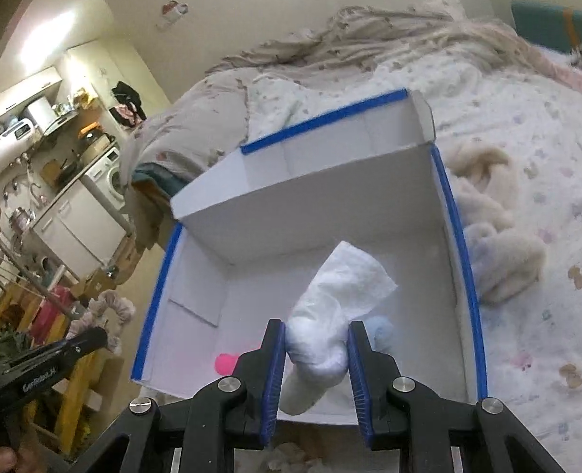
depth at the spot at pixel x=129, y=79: 2.89m
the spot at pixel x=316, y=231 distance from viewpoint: 0.37m
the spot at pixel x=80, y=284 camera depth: 1.87m
